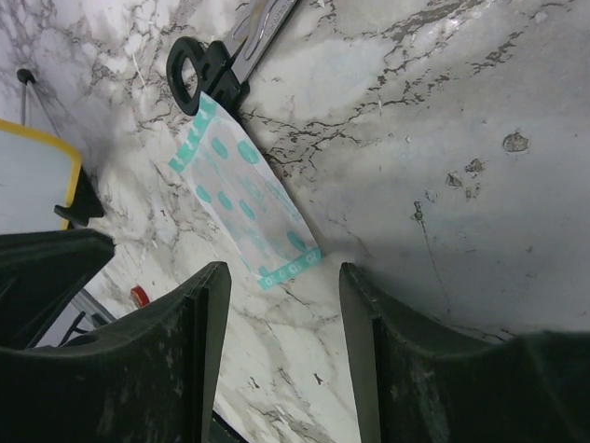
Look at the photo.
**Question:** What distance is point (170, 114) from the camera at? [inches] Answer in a sentence.
**Answer:** From the lens, point (170, 114) is about 8.0 inches away.

**Question:** What distance is point (253, 22) from the camera at? [inches] Answer in a sentence.
**Answer:** From the viewpoint of this photo, point (253, 22) is 5.3 inches away.

**Question:** distance from camera to point (562, 171)? [inches] Answer in a sentence.
**Answer:** Point (562, 171) appears at a camera distance of 3.4 inches.

**Question:** Point (135, 86) and point (197, 353): which is further from the camera? Answer in a sentence.
**Answer:** Between point (135, 86) and point (197, 353), the object deeper in the scene is point (135, 86).

**Question:** I'm trying to tell which is farther from the camera, point (115, 184) or point (102, 314). Answer in a sentence.
**Answer:** Between point (115, 184) and point (102, 314), the one lying at greater depth is point (102, 314).

**Question:** need distance point (170, 114) to point (135, 86)
[inches] Answer in a sentence.
**Answer:** Measured point to point, point (170, 114) and point (135, 86) are 1.5 inches apart.

